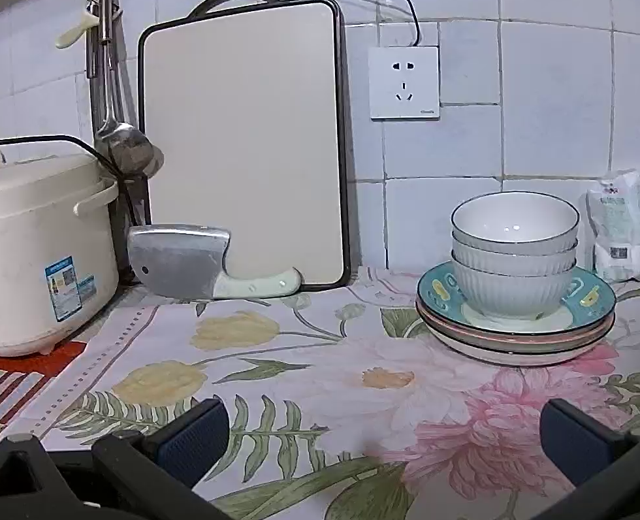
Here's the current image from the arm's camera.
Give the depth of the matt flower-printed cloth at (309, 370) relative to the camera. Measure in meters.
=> 0.434
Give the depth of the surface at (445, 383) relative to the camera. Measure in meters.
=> 0.393
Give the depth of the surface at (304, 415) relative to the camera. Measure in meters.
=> 0.373
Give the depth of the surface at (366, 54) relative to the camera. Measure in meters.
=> 0.568
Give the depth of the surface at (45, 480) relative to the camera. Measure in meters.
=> 0.071
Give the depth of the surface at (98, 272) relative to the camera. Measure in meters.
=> 0.582
